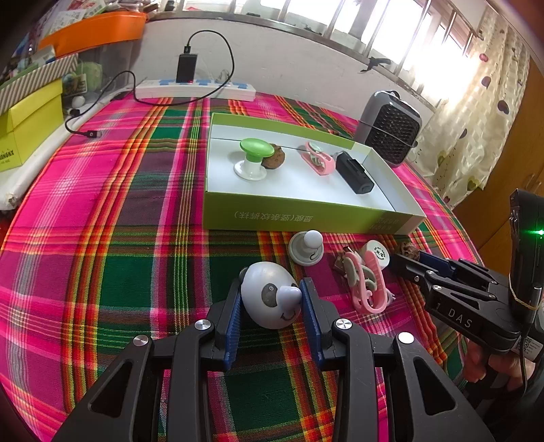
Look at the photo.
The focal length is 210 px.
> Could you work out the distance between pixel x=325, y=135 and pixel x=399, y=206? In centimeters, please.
About 13.7cm, straight-line.
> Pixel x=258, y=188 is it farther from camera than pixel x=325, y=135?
No.
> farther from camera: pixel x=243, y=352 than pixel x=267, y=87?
No.
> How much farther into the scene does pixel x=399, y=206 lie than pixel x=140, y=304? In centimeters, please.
The gap is 13.7cm.
